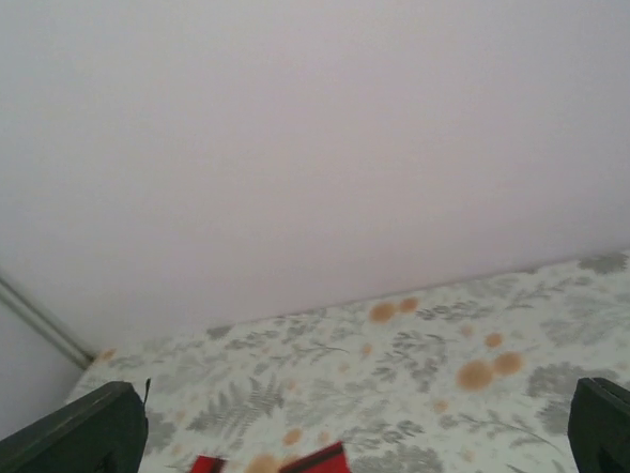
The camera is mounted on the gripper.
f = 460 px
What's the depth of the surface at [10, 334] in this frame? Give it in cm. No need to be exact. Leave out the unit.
84
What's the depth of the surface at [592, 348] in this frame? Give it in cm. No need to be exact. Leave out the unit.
47
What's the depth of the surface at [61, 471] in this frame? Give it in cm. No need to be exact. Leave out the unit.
8
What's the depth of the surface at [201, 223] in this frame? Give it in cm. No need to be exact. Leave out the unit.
67
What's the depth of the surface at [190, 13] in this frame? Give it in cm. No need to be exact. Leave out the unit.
49
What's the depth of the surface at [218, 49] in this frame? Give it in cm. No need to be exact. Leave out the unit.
51
